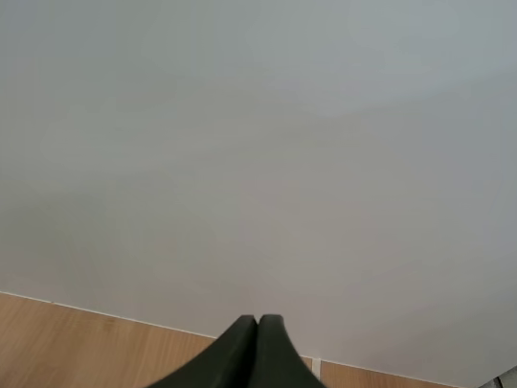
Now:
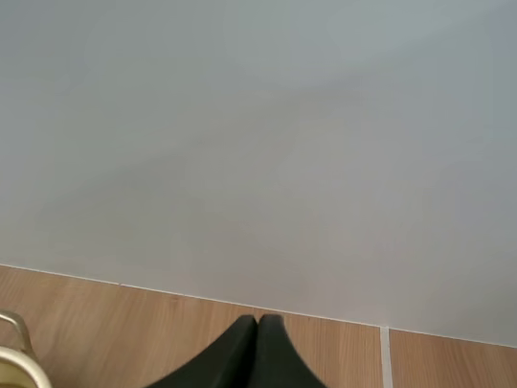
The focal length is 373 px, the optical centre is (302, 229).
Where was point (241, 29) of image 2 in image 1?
[201, 82]
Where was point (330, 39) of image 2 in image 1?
[278, 100]
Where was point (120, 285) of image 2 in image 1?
[52, 303]
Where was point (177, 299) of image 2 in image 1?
[112, 321]
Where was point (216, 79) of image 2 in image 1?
[175, 120]
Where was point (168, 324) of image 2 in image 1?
[100, 346]
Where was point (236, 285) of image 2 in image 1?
[174, 310]
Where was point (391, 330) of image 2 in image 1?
[322, 362]
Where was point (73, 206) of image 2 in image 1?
[13, 220]
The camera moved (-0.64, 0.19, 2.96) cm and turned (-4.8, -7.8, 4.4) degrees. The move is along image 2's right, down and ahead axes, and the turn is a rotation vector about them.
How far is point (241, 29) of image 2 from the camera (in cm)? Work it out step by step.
In image 1: (201, 82)
Lens distortion: small
With the camera's turn undone = (201, 82) rotated by (4.8, 7.8, -4.4) degrees = (239, 56)
Disparity in y = 56 - 29 = 27 px
Pixels from centre = 56 - 229 = -173 px
Depth = (focal length * move down - pixels from centre * move ahead) / disparity = (373 * 0.19 - (-173) * 2.96) / 27 = (70.87 - (-512.08)) / 27 = 582.95 / 27 = 21.6 cm
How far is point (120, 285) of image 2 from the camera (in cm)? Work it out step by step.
In image 1: (52, 303)
Lens distortion: small
With the camera's turn undone = (52, 303) rotated by (4.8, 7.8, -4.4) degrees = (127, 282)
Disparity in x = 127 - 120 = 7 px, too small to triangulate
Depth by eye ≈ 48.0 cm
